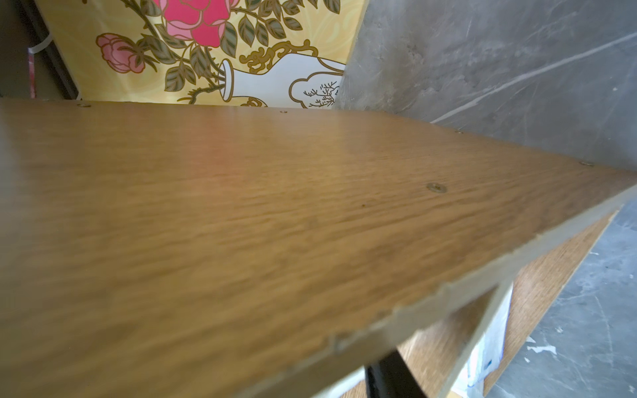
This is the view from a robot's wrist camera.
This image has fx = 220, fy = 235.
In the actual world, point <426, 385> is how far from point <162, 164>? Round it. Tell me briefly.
~15 centimetres

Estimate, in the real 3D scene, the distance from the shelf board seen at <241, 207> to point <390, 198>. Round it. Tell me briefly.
Close to 5 centimetres.

